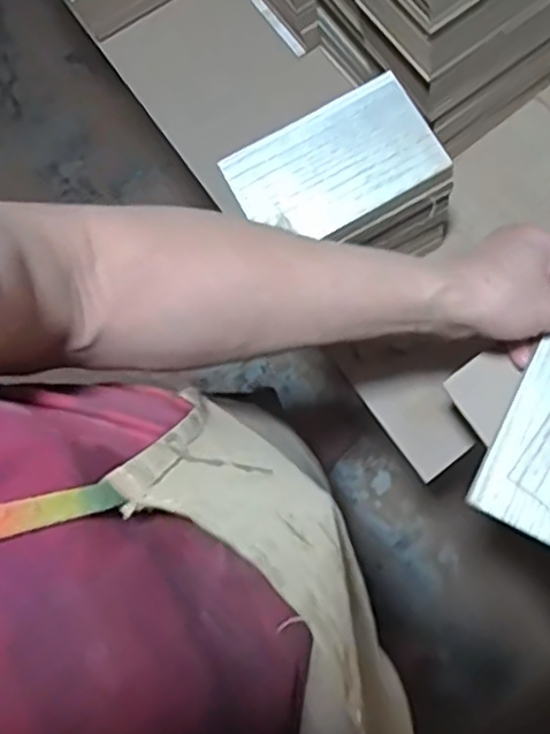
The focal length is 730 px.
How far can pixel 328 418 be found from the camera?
4.498ft

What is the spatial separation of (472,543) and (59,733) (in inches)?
47.91

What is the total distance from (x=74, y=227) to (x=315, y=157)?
0.809ft

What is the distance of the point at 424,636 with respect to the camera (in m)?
1.30

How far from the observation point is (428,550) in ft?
4.44

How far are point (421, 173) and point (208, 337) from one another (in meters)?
0.23

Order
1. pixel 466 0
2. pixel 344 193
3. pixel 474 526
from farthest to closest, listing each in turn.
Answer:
pixel 474 526 > pixel 344 193 > pixel 466 0

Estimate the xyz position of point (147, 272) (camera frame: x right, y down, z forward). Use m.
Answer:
(-0.063, -0.051, 0.391)

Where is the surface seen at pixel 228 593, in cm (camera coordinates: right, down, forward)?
(-1.6, 9.1, 32.1)

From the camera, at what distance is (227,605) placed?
0.32m

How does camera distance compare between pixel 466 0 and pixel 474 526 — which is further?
pixel 474 526

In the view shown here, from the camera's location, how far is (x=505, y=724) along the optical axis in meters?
1.18

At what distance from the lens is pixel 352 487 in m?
1.43

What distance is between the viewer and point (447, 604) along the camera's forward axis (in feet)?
4.28

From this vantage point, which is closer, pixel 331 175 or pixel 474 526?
pixel 331 175

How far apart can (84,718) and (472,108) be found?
593 millimetres

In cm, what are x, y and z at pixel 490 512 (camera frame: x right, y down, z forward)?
(15.3, 10.1, 50.8)

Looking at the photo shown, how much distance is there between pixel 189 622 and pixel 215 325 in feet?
0.60

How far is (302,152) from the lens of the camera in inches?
22.32

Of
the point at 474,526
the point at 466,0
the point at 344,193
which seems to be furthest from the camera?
the point at 474,526

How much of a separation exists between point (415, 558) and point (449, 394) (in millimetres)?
763

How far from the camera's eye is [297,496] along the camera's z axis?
363 millimetres
